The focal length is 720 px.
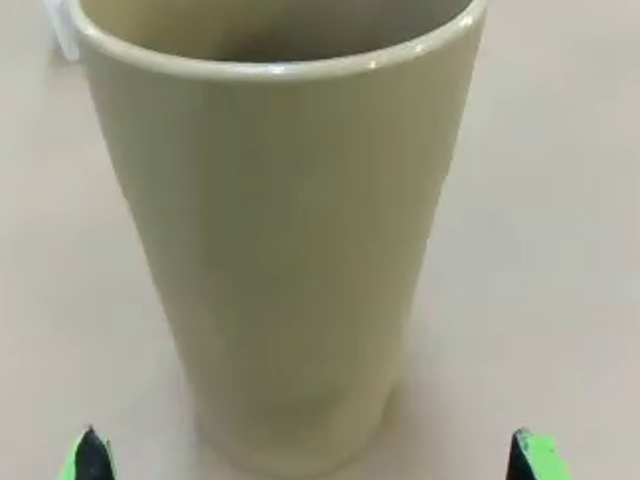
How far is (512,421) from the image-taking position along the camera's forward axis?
242 mm

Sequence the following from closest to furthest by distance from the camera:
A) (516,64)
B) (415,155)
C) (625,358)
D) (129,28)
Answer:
(415,155) < (129,28) < (625,358) < (516,64)

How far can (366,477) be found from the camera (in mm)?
228

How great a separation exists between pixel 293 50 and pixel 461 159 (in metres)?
0.17

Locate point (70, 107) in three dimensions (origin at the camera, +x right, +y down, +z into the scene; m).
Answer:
(-0.138, -0.073, 0.375)

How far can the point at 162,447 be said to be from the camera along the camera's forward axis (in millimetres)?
234

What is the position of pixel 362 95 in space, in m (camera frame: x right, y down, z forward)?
(0.007, -0.023, 0.114)

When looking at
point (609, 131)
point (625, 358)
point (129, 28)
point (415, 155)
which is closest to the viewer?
point (415, 155)

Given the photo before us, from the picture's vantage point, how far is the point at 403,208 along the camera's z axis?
14.3cm

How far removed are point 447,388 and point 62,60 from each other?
30.6 centimetres

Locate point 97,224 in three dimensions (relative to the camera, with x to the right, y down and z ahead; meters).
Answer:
(-0.099, -0.007, 0.310)

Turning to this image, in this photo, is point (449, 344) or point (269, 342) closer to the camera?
point (269, 342)

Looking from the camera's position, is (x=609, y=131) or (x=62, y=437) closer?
(x=62, y=437)

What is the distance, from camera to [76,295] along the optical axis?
0.28 m

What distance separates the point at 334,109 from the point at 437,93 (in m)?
0.02

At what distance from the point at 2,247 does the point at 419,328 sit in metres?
0.18

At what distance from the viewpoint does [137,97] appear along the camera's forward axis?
0.12m

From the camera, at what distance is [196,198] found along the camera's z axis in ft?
0.43

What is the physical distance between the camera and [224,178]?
0.12m

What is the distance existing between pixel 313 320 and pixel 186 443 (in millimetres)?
103

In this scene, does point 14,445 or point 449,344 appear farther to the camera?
point 449,344

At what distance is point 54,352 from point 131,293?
0.04 m

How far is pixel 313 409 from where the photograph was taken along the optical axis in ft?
0.62
